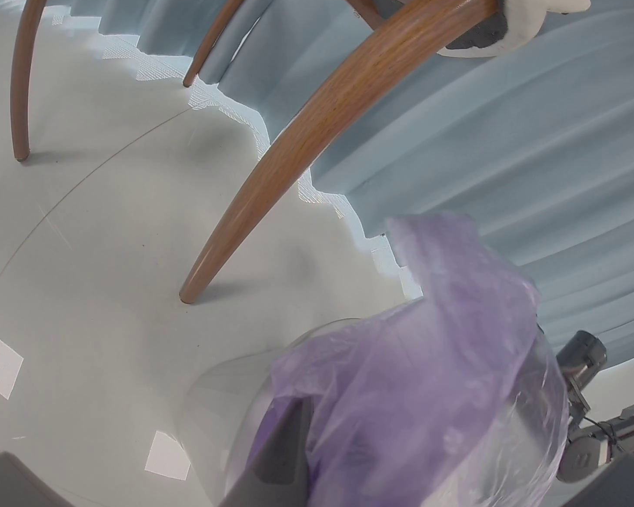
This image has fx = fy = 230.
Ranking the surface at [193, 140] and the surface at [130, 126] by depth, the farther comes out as the surface at [193, 140].
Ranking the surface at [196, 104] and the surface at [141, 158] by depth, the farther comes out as the surface at [196, 104].
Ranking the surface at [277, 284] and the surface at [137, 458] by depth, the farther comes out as the surface at [277, 284].
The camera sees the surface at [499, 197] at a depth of 53 cm.
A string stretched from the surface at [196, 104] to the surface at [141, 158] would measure 24 cm.
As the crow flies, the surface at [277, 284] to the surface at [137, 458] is 36 cm.
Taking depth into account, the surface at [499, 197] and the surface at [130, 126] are 89 cm apart.
